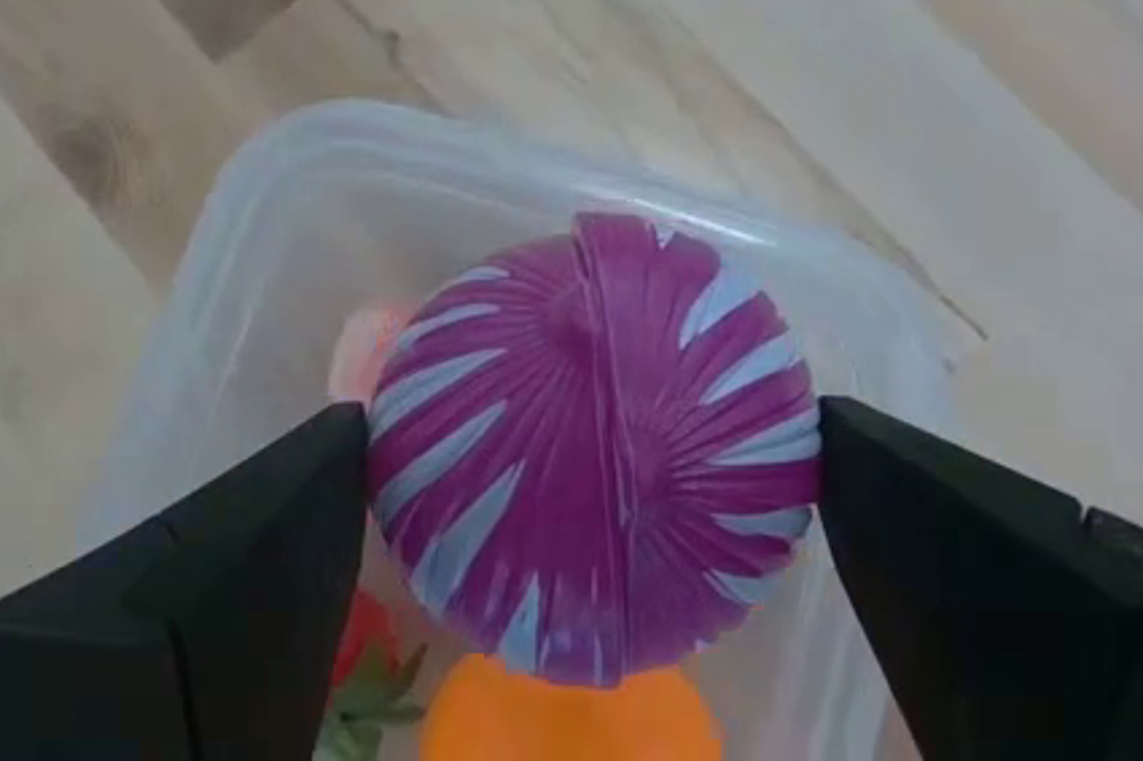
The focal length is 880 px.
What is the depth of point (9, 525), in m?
0.190
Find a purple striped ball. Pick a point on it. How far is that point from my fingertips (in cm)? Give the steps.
Where the fingertips would meet: at (594, 431), depth ≈ 10.9 cm
Purple striped ball: at (593, 415), depth ≈ 9.1 cm
Ahead = object depth - fingertip depth = 9.1 - 10.9 = -1.8 cm
Right of the fingertips ≈ -0.2 cm
Down from the fingertips ≈ -0.5 cm
Total distance = √(ahead² + right² + down²) = √((-1.8)² + (-0.2)² + (-0.5)²) = 1.9 cm
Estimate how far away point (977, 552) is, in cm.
7.4
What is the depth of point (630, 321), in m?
0.095
